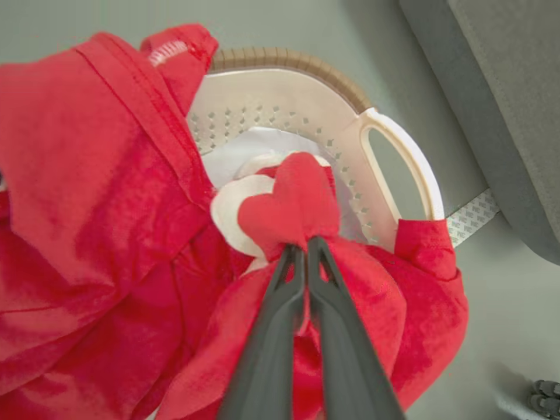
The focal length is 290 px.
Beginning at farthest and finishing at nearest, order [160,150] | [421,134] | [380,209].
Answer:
[421,134], [380,209], [160,150]

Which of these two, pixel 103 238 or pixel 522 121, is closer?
pixel 103 238

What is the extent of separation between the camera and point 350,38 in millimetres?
393

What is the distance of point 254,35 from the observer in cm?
35.6

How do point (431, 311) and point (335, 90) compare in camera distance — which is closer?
point (431, 311)

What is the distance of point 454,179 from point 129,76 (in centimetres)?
41.2

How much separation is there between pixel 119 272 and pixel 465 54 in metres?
0.379

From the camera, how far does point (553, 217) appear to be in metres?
0.278

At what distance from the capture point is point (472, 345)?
36.7 cm

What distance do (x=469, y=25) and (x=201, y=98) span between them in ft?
0.902

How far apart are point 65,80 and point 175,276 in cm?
13.9

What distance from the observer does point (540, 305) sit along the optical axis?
0.410 meters

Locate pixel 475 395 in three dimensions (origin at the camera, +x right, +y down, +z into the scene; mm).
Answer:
(273, 259, 356)

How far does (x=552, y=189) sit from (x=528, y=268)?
0.219 m

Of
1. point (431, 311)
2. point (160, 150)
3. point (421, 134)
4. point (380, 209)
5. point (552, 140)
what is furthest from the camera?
point (421, 134)

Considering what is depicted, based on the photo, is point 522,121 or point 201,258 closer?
point 201,258

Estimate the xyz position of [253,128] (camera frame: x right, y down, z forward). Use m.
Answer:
(-0.022, -0.069, 0.247)

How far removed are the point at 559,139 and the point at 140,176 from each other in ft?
1.179

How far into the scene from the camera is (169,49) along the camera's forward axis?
173 millimetres

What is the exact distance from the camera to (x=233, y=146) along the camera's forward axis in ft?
0.826

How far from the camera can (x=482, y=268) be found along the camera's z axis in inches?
15.44

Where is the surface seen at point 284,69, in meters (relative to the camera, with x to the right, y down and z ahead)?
(0.003, -0.095, 0.196)

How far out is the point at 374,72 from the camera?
0.395m
